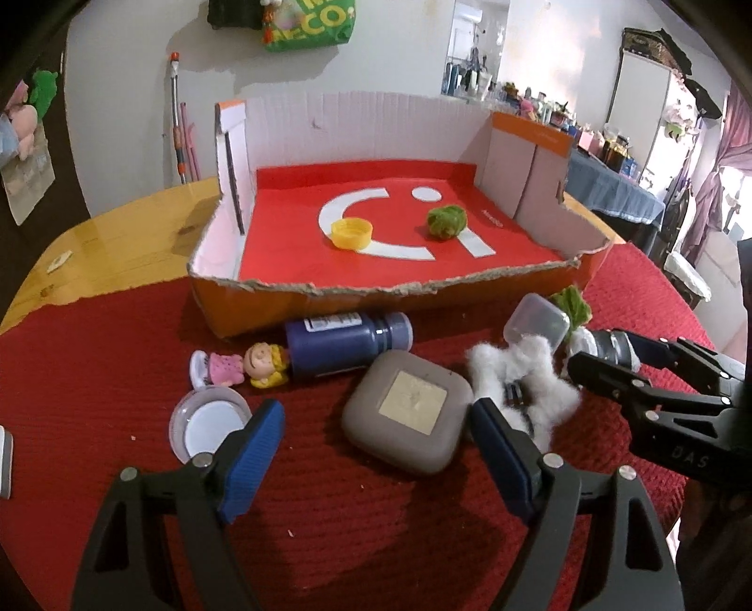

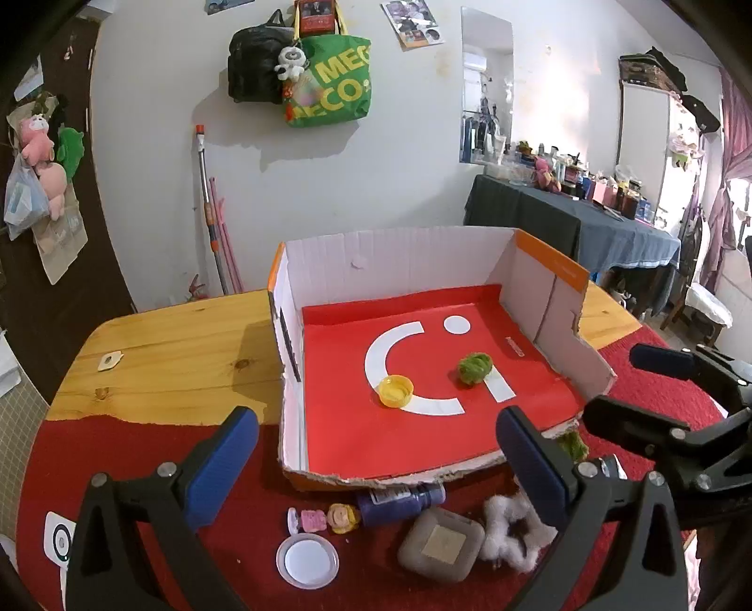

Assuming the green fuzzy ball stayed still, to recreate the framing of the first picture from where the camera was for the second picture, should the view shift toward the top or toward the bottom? Toward the bottom.
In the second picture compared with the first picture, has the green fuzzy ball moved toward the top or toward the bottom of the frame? Toward the bottom.
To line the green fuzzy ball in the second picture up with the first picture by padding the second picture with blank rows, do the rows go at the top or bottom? Bottom.
